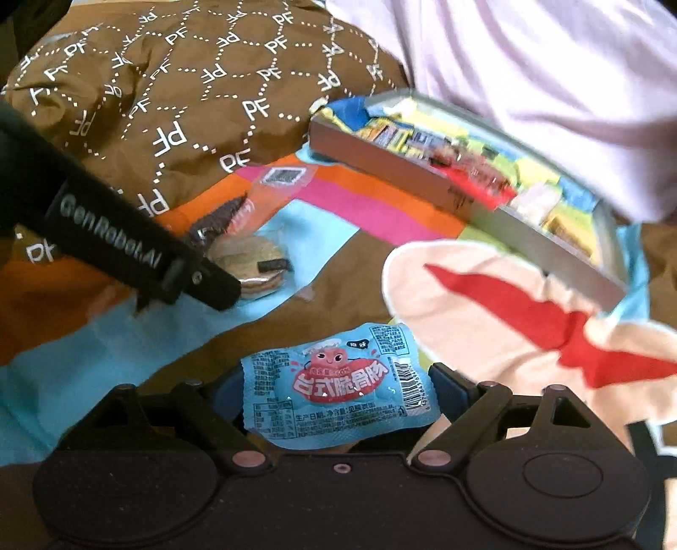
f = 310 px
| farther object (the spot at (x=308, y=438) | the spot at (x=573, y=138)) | the spot at (x=573, y=138) |
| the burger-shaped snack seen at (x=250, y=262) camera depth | 199 mm |
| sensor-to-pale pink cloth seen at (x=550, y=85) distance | 330 mm |
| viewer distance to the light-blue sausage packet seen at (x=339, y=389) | 127 mm |
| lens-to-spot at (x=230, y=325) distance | 181 mm |
